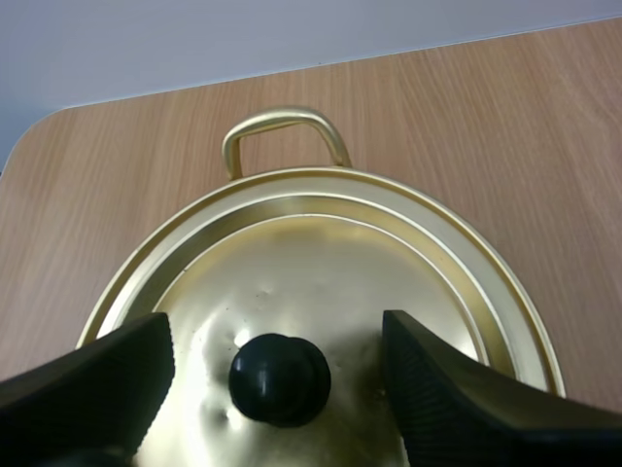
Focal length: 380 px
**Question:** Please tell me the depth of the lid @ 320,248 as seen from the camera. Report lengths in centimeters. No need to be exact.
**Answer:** about 15 cm

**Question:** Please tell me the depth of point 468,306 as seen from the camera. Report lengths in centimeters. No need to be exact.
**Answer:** about 13 cm

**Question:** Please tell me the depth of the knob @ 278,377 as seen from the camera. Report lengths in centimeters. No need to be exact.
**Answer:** about 10 cm

